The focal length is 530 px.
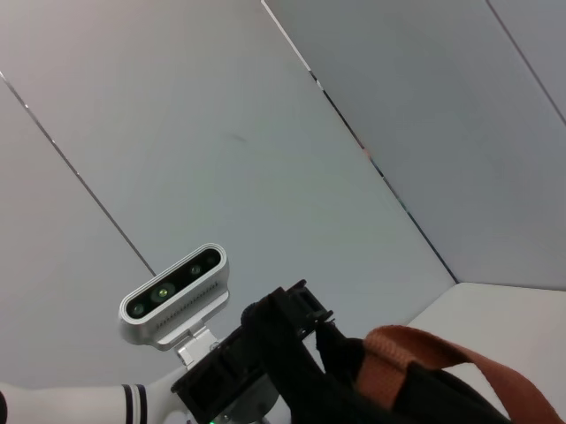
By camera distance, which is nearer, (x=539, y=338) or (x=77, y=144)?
(x=539, y=338)

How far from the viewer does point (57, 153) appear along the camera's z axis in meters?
0.85

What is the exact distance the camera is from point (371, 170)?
997 millimetres

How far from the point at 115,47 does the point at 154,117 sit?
127mm

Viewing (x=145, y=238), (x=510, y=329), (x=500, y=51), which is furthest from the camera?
(x=145, y=238)

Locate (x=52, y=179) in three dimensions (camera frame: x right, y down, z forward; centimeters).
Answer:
(-37.1, -5.3, 84.8)

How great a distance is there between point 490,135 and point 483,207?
13.9cm

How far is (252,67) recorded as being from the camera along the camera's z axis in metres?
0.94

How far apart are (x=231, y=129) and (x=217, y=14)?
20.0 cm

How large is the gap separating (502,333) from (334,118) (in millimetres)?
462

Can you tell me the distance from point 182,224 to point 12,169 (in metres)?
0.27

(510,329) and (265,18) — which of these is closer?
(510,329)

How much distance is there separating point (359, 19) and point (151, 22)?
1.156 feet

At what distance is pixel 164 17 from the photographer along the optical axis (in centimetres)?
90.8

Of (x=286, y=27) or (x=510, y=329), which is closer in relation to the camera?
(x=510, y=329)

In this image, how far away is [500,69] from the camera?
25.38 inches

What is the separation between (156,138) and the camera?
894mm

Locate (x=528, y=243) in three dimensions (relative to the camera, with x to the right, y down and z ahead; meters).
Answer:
(0.347, 0.044, 0.784)

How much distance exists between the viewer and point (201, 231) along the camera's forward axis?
2.976 feet

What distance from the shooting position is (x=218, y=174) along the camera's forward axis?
920 mm

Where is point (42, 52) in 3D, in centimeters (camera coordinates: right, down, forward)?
(-38.8, -25.4, 85.3)

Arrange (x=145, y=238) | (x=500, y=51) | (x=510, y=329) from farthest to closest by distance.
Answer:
(x=145, y=238), (x=510, y=329), (x=500, y=51)

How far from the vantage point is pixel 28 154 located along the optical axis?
2.759ft
